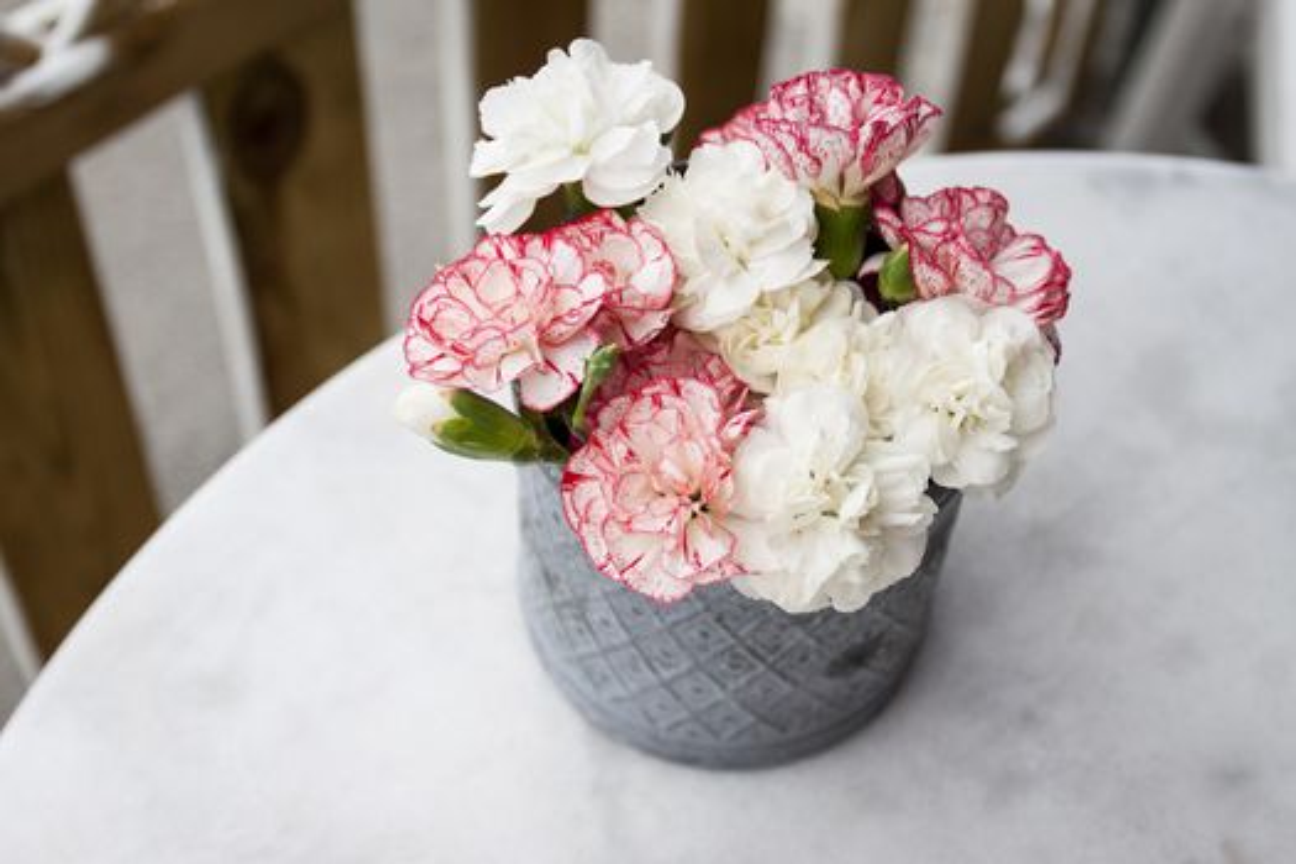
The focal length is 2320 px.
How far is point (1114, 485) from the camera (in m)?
0.83
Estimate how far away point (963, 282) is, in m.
0.63
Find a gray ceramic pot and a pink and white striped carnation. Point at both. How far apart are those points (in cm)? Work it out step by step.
Gray ceramic pot: pixel (712, 650), depth ≈ 68.2 cm
Pink and white striped carnation: pixel (833, 132), depth ≈ 62.9 cm
Offset across the image ≈ 14.9 cm
Depth offset = 68.2 - 62.9 = 5.3 cm
Distance = sqrt(offset across the image^2 + depth offset^2) = sqrt(14.9^2 + 5.3^2) = 15.8 cm
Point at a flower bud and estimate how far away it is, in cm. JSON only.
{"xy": [470, 425], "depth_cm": 62.3}
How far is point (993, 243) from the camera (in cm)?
64.7
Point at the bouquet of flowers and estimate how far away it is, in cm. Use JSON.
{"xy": [739, 332], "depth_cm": 63.0}
